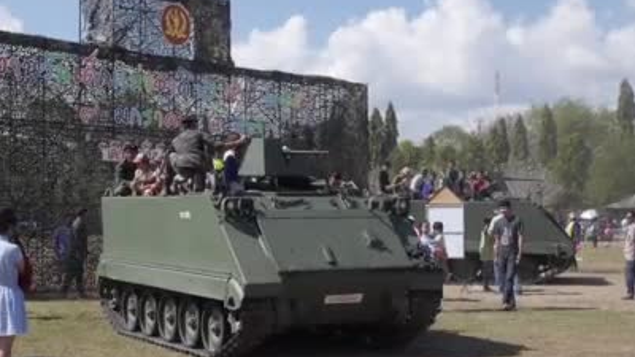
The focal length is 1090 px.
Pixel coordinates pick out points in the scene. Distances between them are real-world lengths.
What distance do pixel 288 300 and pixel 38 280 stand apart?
10.8 metres

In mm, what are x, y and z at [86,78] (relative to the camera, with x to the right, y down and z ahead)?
(-4576, -1984, 21524)

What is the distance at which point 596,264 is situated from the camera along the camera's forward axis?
33.8 meters

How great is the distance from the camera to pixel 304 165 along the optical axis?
44.9 ft

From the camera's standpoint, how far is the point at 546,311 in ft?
57.2

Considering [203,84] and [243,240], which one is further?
[203,84]

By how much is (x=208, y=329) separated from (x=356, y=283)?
1773 millimetres

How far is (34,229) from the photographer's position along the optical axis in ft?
67.8

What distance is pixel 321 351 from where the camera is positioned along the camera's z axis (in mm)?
12797

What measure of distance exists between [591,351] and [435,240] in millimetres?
7217

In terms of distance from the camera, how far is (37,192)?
68.0ft

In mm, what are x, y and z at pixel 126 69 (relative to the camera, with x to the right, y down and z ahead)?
(-3889, -2229, 22125)

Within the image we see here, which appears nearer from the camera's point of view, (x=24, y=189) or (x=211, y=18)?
(x=24, y=189)

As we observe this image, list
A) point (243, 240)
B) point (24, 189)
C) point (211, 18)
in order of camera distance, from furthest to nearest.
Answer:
point (211, 18), point (24, 189), point (243, 240)

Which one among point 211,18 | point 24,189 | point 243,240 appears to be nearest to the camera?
point 243,240

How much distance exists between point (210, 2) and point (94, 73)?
3882 millimetres

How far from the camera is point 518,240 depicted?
17.7 metres

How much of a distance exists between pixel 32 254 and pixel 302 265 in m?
10.9

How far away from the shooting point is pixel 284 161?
1340 cm

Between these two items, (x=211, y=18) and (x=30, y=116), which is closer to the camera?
(x=30, y=116)

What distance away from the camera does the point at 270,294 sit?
10960 millimetres

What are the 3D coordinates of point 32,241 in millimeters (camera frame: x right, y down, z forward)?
(-5484, 1221, 20802)

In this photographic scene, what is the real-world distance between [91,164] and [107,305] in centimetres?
681
